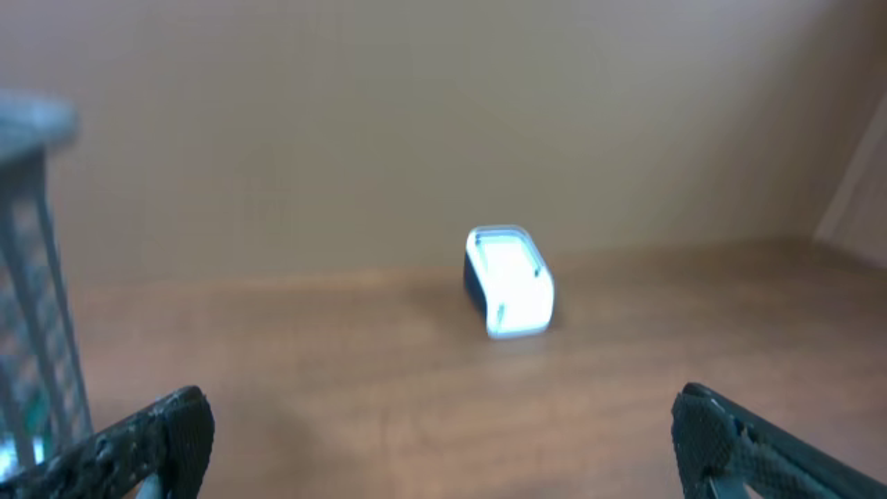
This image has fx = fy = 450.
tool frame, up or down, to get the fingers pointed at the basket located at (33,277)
down

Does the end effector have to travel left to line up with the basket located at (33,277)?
yes

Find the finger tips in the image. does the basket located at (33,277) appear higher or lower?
higher

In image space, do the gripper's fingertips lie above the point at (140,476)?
yes

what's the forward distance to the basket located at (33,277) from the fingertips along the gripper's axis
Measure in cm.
~14.2 cm

